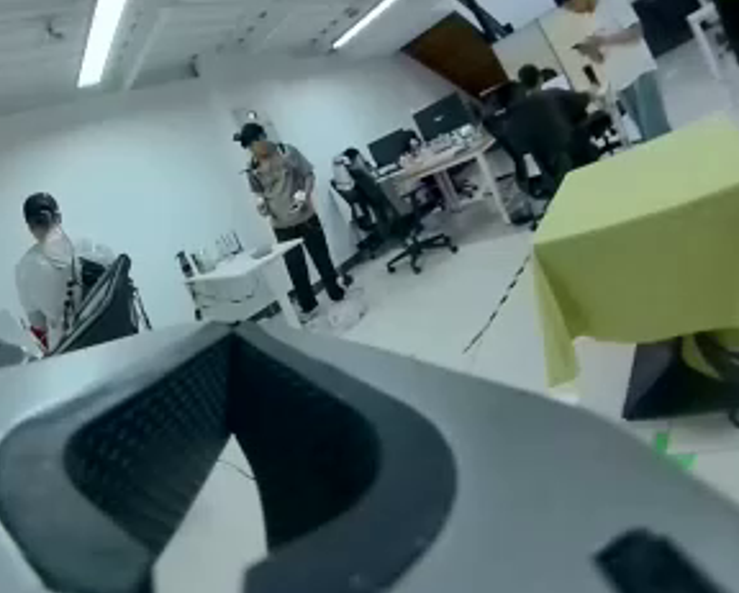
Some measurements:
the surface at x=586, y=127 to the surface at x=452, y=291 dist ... 5ft.
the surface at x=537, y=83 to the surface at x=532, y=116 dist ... 2ft.
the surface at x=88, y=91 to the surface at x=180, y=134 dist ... 3ft.
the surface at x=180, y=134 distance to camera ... 11ft.
